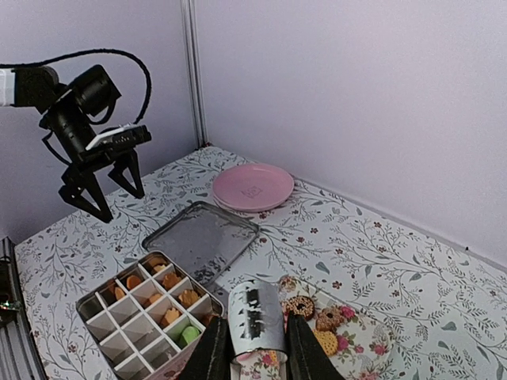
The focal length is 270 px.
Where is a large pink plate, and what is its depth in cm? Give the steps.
Position in the image: (250, 188)
Edge pixels: (212, 188), (293, 188)
Size in pixels = 293 − 212 = 81 px
True size ≈ 19.8 cm
Distance from the camera = focal length × true size / size in pixels = 270 × 19.8 / 81 = 66.0 cm
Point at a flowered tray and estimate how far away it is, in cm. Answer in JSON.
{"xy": [365, 340], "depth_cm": 33.2}
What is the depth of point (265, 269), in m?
0.47
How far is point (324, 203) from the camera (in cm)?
62.0
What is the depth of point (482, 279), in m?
0.38
